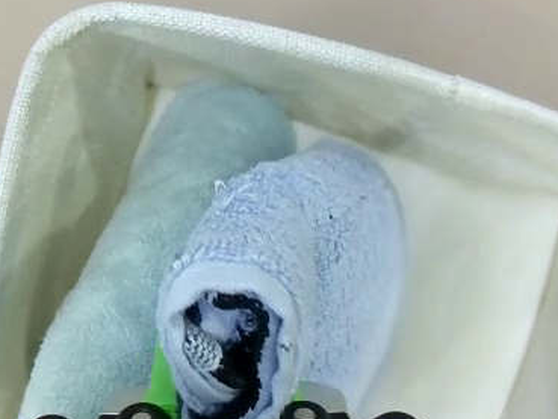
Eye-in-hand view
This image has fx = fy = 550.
Distance of the mint towel at (x=138, y=256) from the lens (m)?
Roughly 0.196 m.
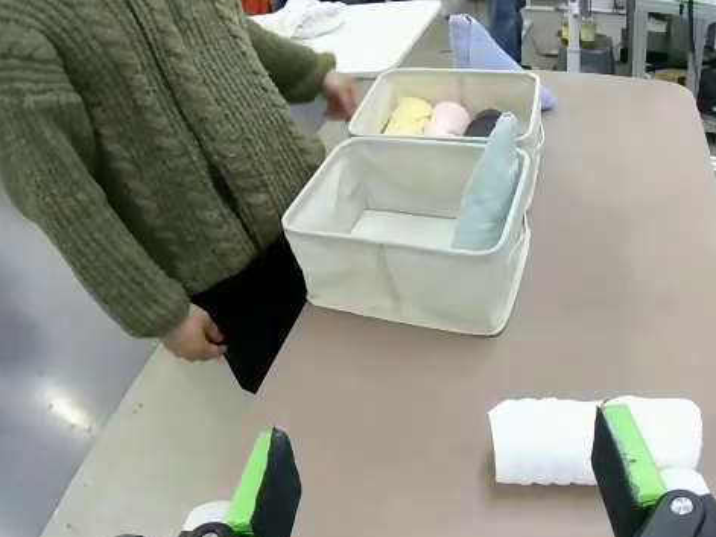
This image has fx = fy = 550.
Distance of the point at (x=531, y=419) from the lens (m)?
Roughly 0.499 m.
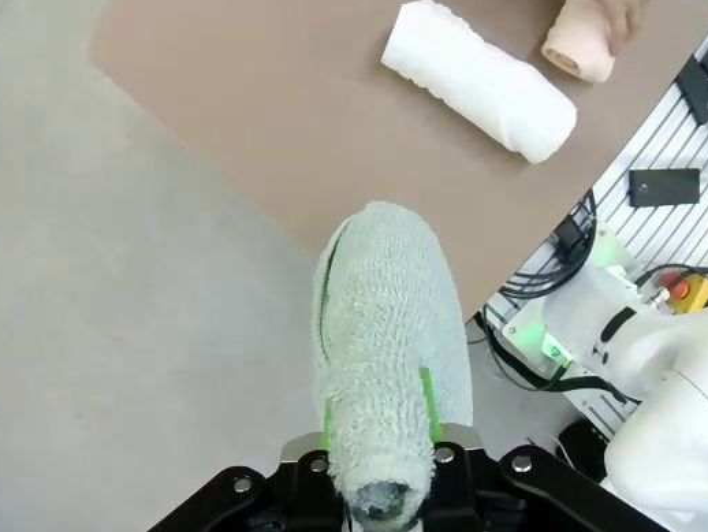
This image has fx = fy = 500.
Distance of the point at (x=502, y=112) from the lens (m)?
Roughly 0.478 m.
